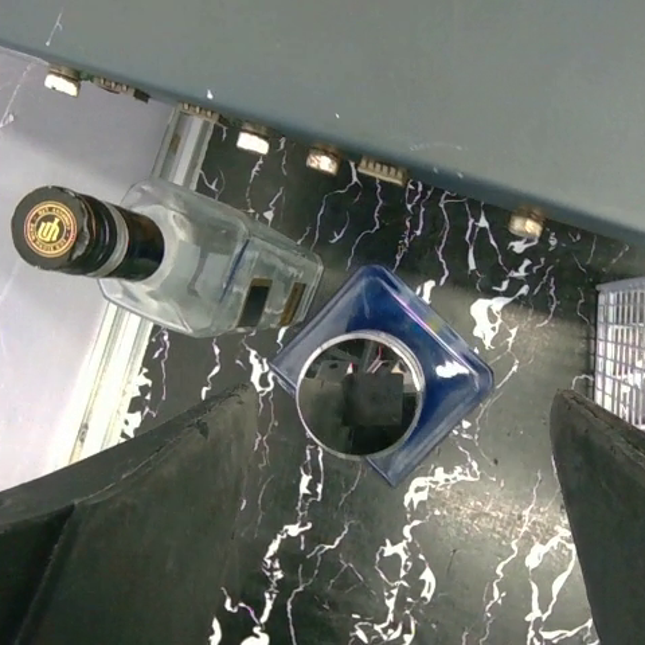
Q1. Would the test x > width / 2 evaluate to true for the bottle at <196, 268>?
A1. No

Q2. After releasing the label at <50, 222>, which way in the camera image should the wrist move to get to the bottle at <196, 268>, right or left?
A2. Right

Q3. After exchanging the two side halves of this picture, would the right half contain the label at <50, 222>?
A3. Yes

